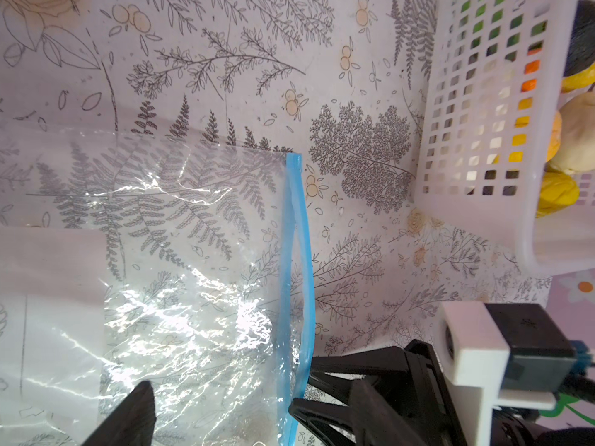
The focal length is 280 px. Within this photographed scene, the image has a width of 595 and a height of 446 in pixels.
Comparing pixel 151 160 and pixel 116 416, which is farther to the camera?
pixel 151 160

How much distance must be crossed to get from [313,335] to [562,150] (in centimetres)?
38.7

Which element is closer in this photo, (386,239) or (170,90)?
(170,90)

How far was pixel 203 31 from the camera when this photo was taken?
16.9 centimetres

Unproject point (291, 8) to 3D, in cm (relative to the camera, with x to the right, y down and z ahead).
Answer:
(-0.6, -13.9, 20.2)

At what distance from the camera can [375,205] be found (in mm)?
278

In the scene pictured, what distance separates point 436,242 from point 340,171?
0.554 feet

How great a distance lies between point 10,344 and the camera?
0.12 meters

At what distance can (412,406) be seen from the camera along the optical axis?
0.630 ft

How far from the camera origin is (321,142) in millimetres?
232

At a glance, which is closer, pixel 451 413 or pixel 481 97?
pixel 451 413

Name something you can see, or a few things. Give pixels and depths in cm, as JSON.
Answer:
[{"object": "zip-top bag", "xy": [170, 256], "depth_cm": 17.0}, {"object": "zipper", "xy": [309, 277], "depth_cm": 23.0}]

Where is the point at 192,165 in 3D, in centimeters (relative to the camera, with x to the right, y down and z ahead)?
(-6.9, -3.4, 17.2)

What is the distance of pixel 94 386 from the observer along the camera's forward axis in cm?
15.0

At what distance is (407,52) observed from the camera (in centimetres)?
27.7

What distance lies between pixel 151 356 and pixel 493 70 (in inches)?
11.97

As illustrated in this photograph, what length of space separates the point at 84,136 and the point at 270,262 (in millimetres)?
143

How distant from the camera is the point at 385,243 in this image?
0.29m
